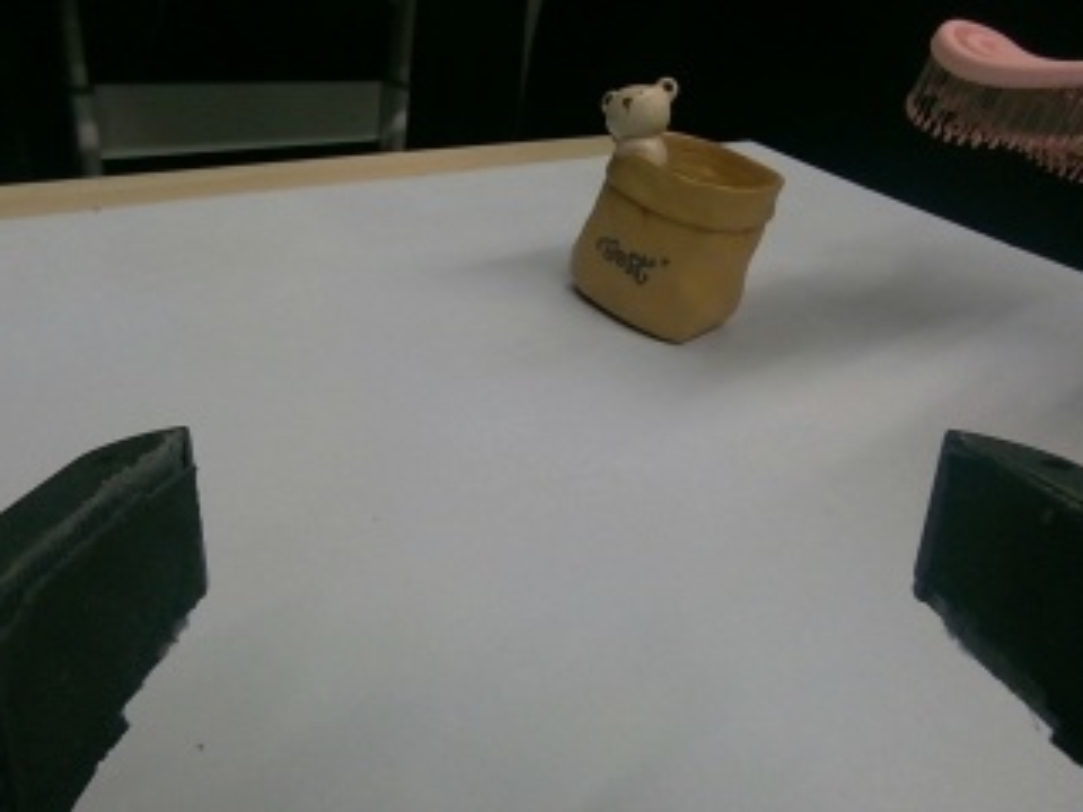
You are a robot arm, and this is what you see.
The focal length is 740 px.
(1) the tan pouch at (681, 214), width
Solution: 0.075 m
